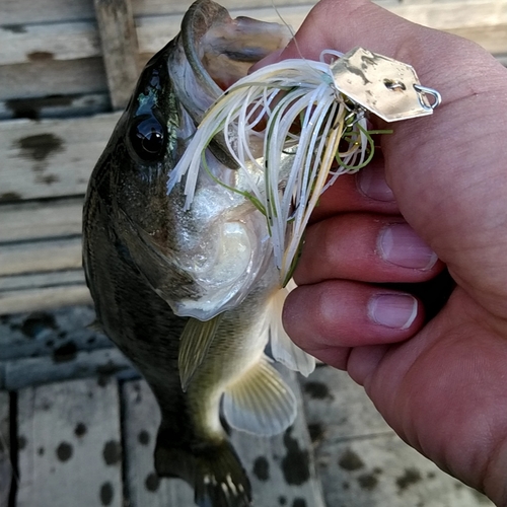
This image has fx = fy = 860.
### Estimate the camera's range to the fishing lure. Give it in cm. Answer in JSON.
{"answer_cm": 19.8}

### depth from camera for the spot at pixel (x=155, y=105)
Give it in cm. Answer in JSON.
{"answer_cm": 22.3}

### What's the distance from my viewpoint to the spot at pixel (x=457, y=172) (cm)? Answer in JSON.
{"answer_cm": 20.8}

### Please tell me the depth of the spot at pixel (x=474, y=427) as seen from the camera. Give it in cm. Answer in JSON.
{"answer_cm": 22.3}

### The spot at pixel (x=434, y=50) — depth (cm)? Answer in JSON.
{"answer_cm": 20.6}

